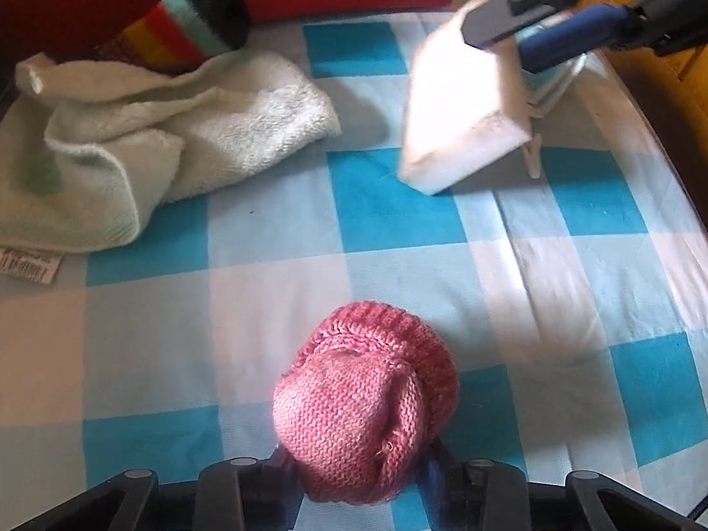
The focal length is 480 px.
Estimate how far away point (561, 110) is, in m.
0.23
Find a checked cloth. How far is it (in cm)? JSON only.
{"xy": [431, 232], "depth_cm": 19.3}
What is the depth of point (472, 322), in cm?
18.4
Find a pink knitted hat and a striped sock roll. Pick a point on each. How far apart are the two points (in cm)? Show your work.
Pink knitted hat: pixel (360, 406), depth ≈ 11.3 cm
Striped sock roll: pixel (199, 19), depth ≈ 17.8 cm
Offset in the image plane ≈ 17.8 cm
Depth offset = 17.8 − 11.3 = 6.5 cm
Distance = √(offset in the image plane² + depth offset²) = √(17.8² + 6.5²) = 18.9 cm
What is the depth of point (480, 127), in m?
0.16
